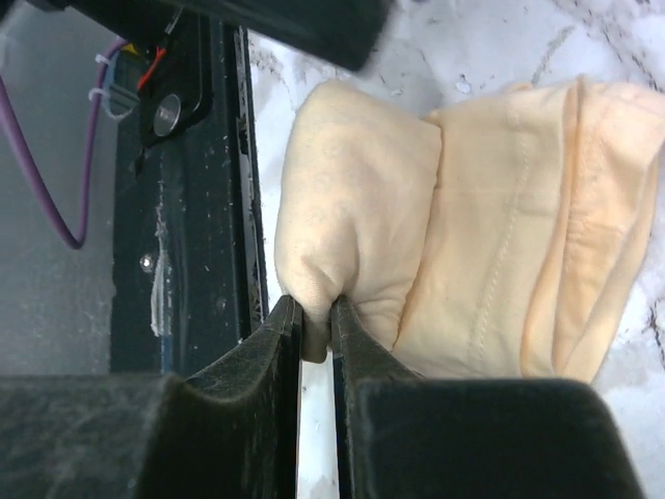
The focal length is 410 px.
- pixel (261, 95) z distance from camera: 23 cm.
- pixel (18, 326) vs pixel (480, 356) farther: Pixel (18, 326).
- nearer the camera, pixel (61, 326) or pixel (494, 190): Pixel (494, 190).
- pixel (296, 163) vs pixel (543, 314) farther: Pixel (296, 163).
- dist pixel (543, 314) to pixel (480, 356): 2 cm.
